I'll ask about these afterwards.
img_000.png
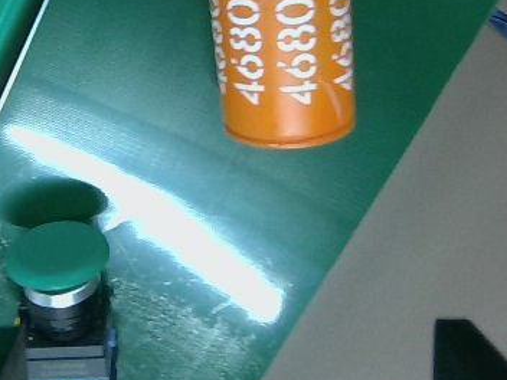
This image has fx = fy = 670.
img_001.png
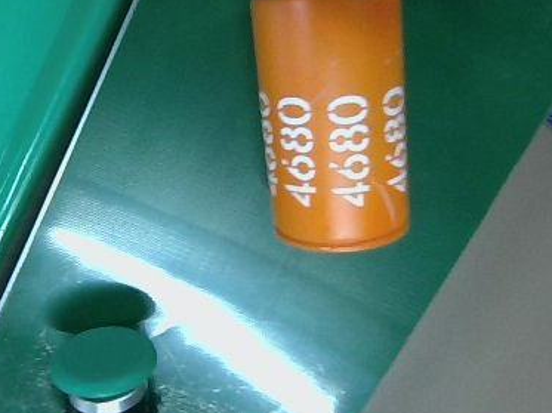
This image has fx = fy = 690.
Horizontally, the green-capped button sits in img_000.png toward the left.
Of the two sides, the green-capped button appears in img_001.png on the left.
